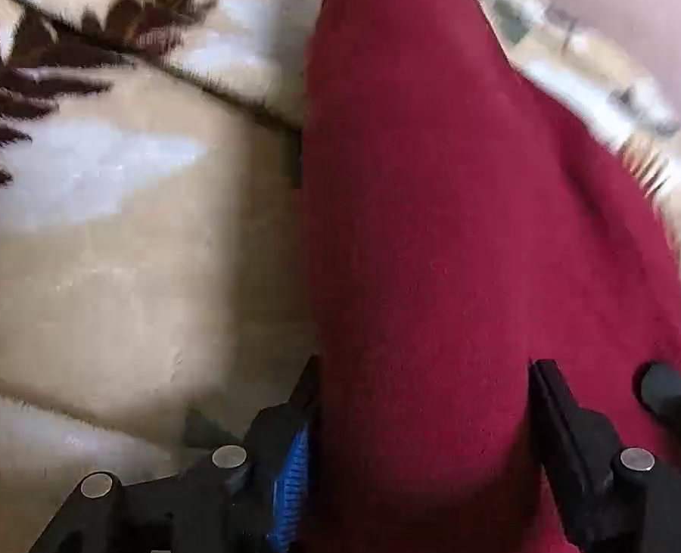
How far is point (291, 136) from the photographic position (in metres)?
0.168

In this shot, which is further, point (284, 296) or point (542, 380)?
point (284, 296)

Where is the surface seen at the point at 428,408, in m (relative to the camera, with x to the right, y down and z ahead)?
(0.017, 0.027, 0.092)

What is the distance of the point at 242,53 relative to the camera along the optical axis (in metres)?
0.165

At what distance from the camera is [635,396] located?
5.59 inches

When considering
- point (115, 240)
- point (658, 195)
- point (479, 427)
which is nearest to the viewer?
point (479, 427)

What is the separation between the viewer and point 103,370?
10.7cm

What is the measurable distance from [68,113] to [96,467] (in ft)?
0.334

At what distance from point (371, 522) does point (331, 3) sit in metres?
0.164

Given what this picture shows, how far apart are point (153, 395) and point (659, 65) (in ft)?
1.817

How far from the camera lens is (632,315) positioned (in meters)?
0.155

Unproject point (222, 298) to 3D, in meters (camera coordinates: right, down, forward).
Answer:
(-0.035, 0.006, 0.133)

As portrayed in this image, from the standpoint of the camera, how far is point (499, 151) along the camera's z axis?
11.7cm

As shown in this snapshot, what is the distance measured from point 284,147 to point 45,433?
122mm

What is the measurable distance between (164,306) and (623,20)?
48.2cm

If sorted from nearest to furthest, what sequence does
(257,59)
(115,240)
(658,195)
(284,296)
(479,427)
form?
(479,427), (115,240), (284,296), (257,59), (658,195)

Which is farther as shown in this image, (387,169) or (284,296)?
(284,296)

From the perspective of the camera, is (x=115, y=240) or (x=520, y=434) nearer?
(x=520, y=434)

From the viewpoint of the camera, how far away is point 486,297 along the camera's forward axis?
3.97 inches

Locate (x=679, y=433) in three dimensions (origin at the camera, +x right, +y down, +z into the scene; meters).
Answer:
(0.127, 0.064, 0.138)

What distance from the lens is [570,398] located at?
0.308 feet

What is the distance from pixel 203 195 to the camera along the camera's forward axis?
14.1 cm

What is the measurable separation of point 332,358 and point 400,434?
0.024 metres
